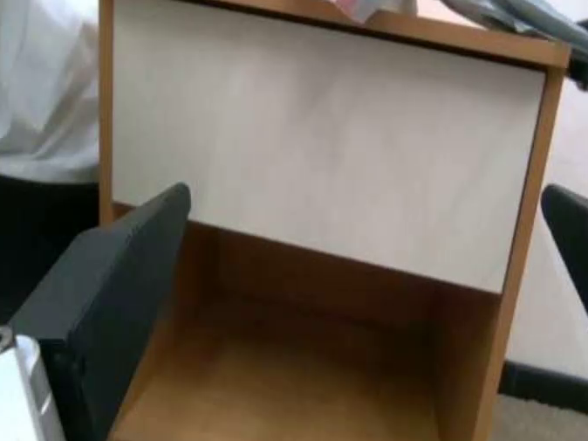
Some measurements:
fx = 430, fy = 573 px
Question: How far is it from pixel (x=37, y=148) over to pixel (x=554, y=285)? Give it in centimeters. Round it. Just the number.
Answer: 73

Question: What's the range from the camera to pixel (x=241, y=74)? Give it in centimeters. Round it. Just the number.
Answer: 36

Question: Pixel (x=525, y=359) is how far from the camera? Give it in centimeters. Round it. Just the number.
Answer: 71

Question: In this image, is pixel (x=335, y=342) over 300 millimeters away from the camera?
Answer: Yes.

